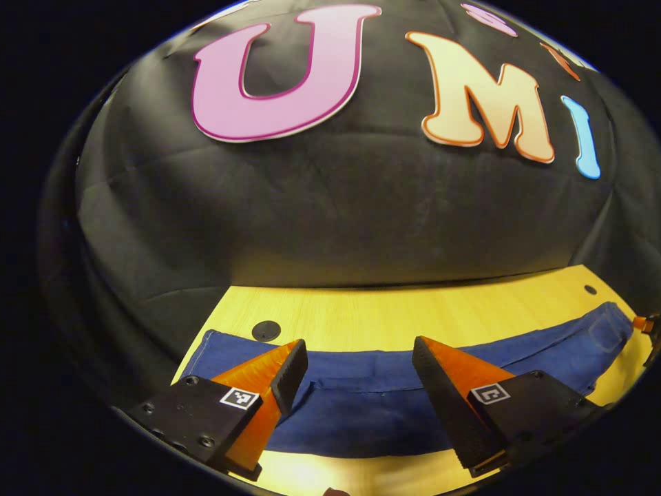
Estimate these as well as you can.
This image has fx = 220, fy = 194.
Of the spot at pixel (348, 336) and the spot at pixel (424, 405), the one farther from the camera is the spot at pixel (348, 336).
The estimated distance from the spot at pixel (348, 336) to the spot at pixel (336, 231) is 200 millimetres.
Seen from the camera, the spot at pixel (350, 222) lies at a depth of 350 millimetres.
Between the spot at pixel (342, 393) and the spot at pixel (465, 169), the one that lies farther from the camera is the spot at pixel (465, 169).
Measured from the camera, the spot at pixel (336, 231) is 364 millimetres away.
The spot at pixel (350, 222) and the spot at pixel (469, 159) sit about 230 millimetres from each other.
Seen from the camera, the spot at pixel (469, 159) lies at a depth of 274 millimetres.
